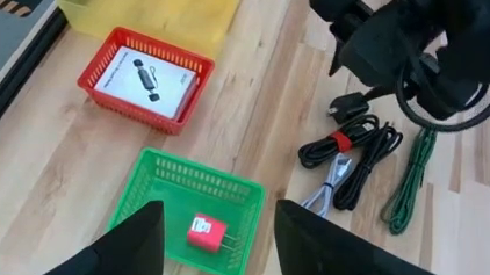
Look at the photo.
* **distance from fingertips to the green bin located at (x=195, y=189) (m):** 0.373
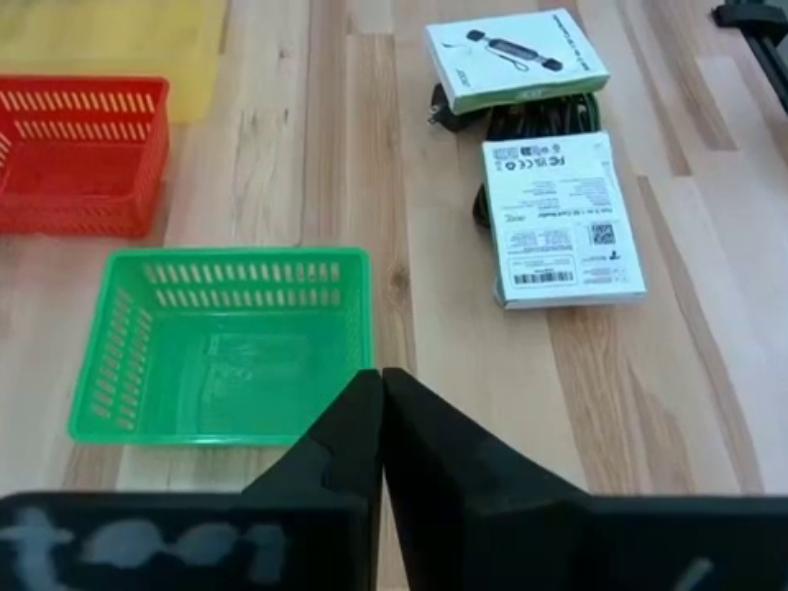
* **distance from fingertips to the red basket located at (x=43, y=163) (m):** 0.408
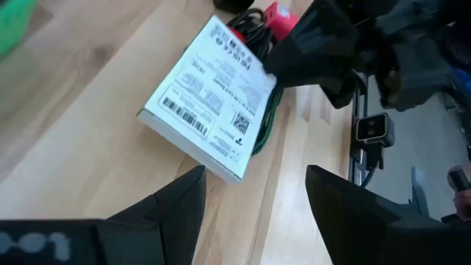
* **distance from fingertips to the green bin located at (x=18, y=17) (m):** 0.142
